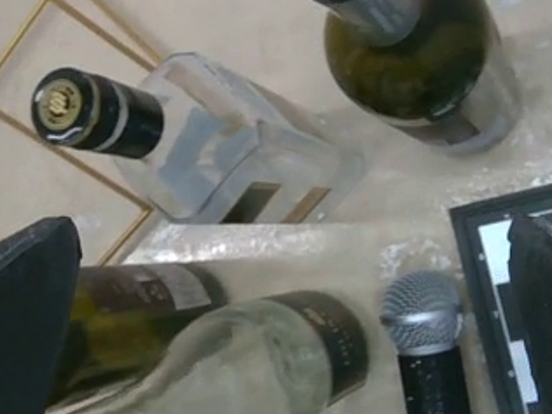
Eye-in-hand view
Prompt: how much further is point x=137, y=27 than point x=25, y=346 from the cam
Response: 46.9 cm

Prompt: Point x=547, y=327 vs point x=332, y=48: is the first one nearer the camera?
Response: Yes

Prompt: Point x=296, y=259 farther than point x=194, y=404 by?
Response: 21.1 cm

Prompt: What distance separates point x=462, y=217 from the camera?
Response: 47.5 cm

